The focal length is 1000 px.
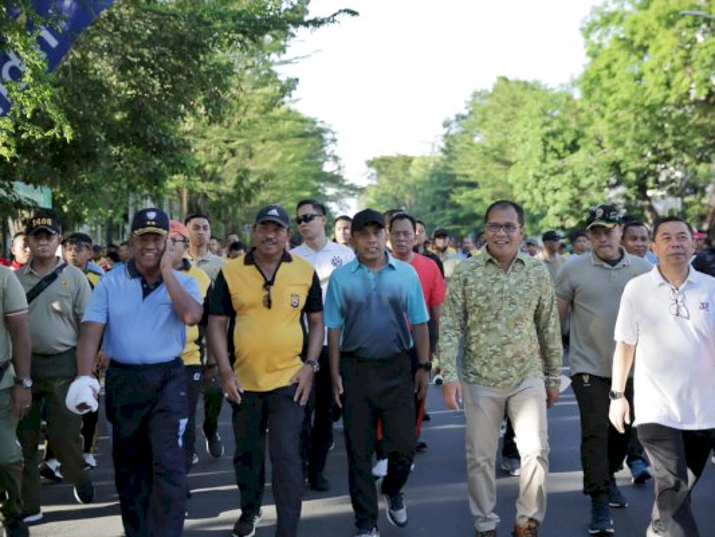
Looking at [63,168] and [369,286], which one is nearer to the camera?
[369,286]

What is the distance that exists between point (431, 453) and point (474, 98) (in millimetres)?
69363

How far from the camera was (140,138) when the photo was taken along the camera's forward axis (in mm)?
14718

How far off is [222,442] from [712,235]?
31.4 m

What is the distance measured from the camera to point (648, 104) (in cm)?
3486

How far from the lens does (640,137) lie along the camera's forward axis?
37232mm

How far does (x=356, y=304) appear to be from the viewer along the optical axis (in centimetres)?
652

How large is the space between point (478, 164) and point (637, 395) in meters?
65.7

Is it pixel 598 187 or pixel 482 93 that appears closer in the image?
pixel 598 187

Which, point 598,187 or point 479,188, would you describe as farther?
point 479,188

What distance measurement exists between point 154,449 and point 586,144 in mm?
43296

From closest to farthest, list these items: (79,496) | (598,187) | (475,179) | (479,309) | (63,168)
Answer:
(479,309)
(79,496)
(63,168)
(598,187)
(475,179)

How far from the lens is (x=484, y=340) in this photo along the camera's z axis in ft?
19.6

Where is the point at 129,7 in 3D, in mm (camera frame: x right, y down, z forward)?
(-3141, -3593, 13757)

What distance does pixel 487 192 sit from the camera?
69.5 metres

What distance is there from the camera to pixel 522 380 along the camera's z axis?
19.6 ft

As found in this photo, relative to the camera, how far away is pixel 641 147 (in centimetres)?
3882

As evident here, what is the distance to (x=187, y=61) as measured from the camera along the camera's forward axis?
1421 centimetres

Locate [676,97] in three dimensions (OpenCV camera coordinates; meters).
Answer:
(10.87, -5.82, 33.92)

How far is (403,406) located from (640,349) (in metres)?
1.59

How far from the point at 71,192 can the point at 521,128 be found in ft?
139

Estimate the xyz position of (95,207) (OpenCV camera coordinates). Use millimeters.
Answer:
(-3883, -906, 14831)

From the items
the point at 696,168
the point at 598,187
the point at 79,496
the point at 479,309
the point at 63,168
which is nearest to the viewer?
the point at 479,309
